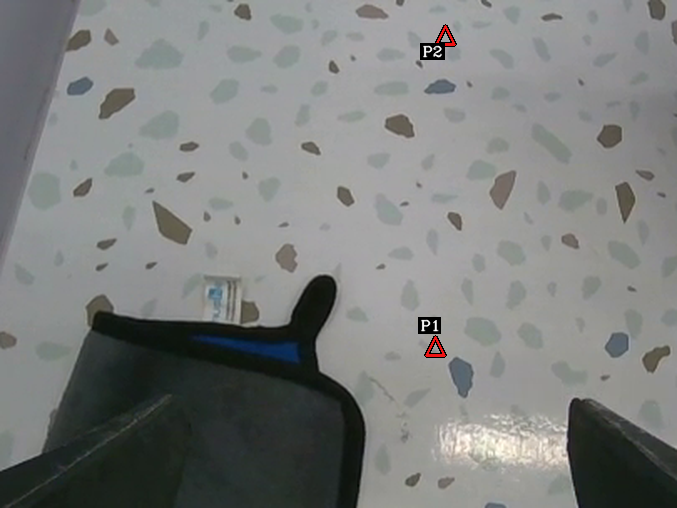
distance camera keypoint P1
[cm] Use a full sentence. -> Keypoint P1 is at a depth of 34.7 centimeters.
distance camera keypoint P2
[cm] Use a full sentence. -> Keypoint P2 is at a depth of 43.0 centimeters.
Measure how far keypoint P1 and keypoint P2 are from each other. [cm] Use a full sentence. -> The direct distance between keypoint P1 and keypoint P2 works out to 21.0 centimeters.
